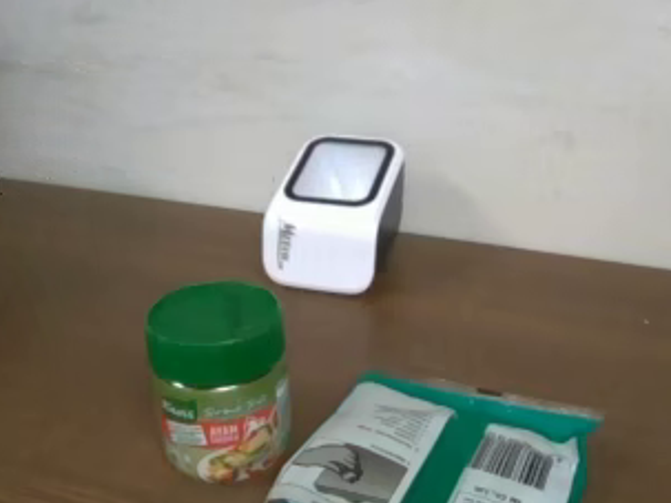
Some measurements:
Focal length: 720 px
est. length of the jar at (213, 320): 99 millimetres
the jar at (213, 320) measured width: 63 millimetres
